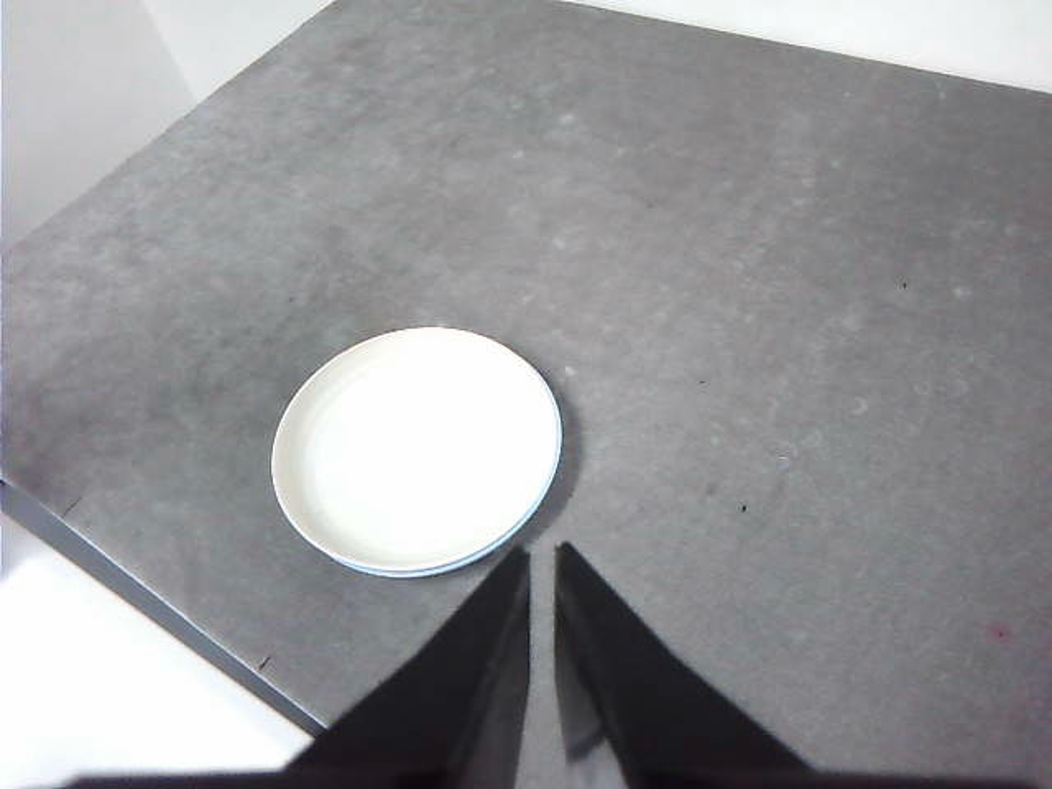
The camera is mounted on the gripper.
Tell me how wide the white plate is.
a. 0.13 meters b. 0.20 meters c. 0.08 meters
b.
Distance of the white plate from the lens?
a. 0.78 meters b. 0.54 meters
b.
